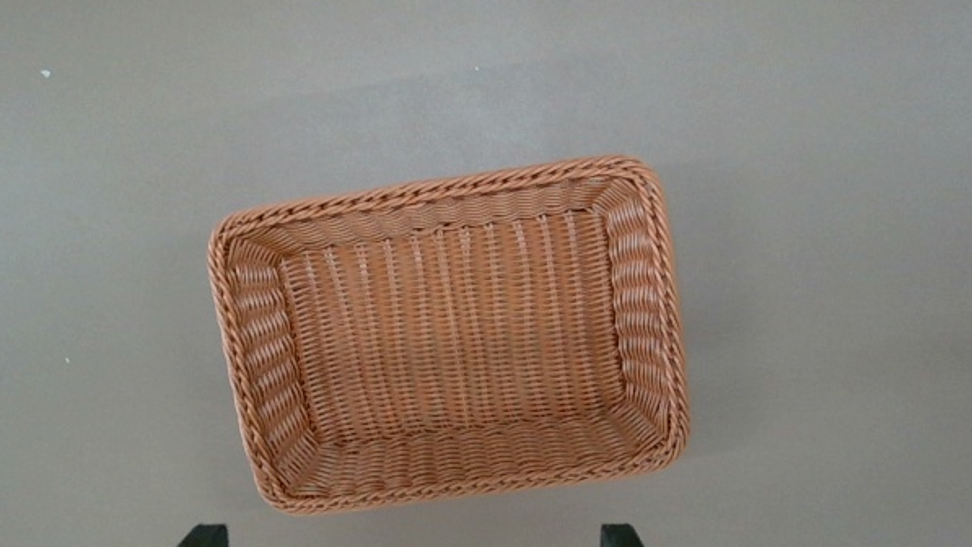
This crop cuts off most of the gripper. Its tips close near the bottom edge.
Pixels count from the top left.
Would you say the brown basket near <648, 308> is less than 50cm from the gripper's fingertips? (yes/no)
yes
